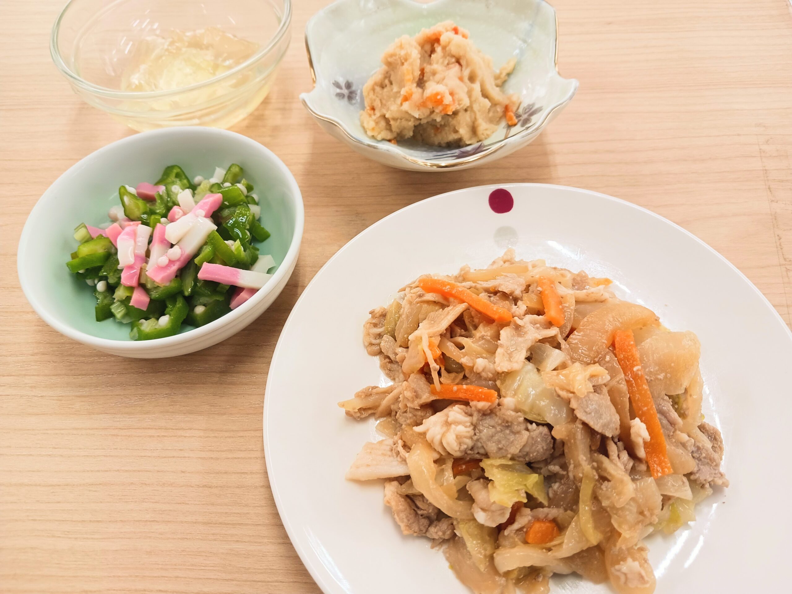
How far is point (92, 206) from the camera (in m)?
0.273
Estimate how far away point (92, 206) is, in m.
0.273
